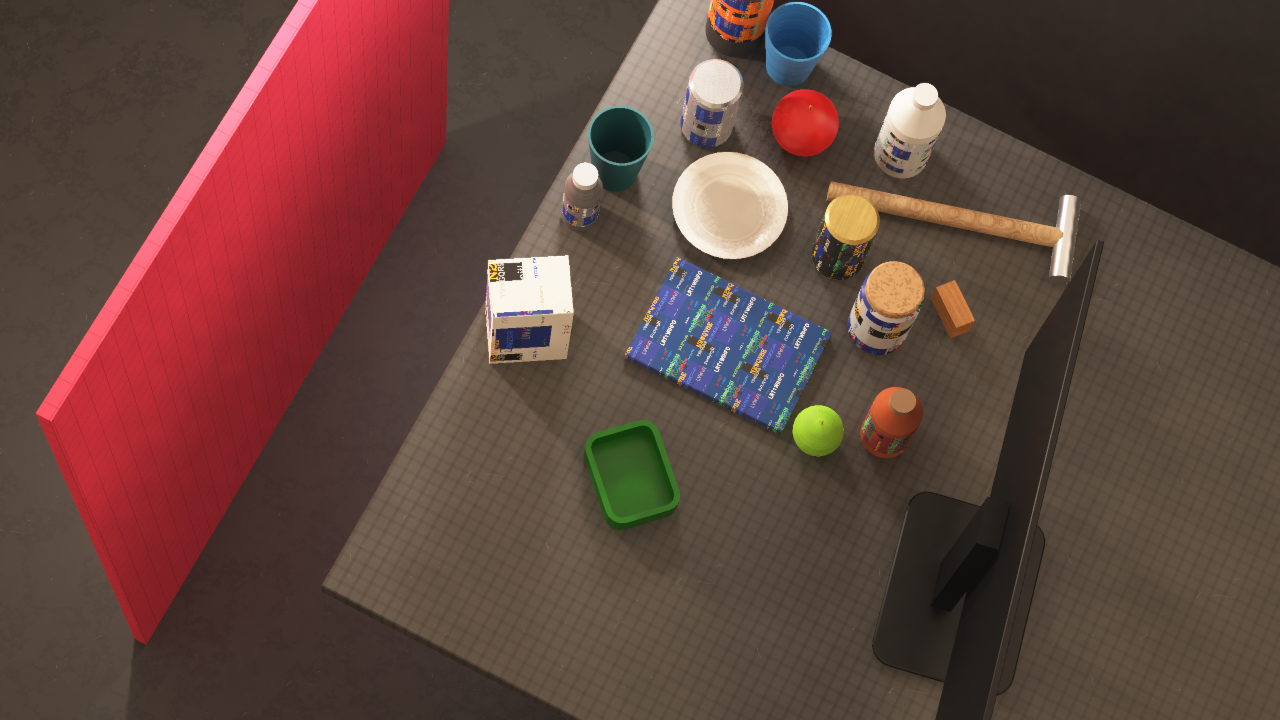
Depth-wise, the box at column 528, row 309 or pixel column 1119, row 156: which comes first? the box at column 528, row 309
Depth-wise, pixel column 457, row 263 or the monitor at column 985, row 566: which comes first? the monitor at column 985, row 566
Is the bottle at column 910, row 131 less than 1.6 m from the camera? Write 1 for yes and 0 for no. 0
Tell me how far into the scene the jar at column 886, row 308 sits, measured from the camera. about 3.02 m
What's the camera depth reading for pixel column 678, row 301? about 3.13 m
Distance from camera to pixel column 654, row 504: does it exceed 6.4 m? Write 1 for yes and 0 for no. 0
